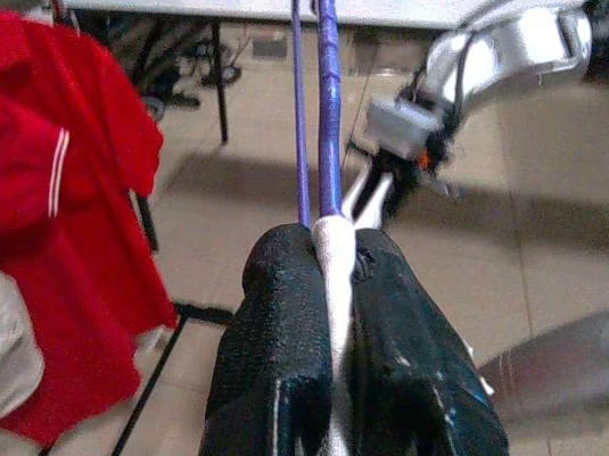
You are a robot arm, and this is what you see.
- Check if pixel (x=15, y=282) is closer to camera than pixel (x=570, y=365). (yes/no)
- no
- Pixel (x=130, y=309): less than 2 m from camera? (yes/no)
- yes
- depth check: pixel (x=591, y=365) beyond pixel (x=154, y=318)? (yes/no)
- no
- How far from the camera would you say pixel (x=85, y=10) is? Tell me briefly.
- It's roughly 0.839 m from the lens.
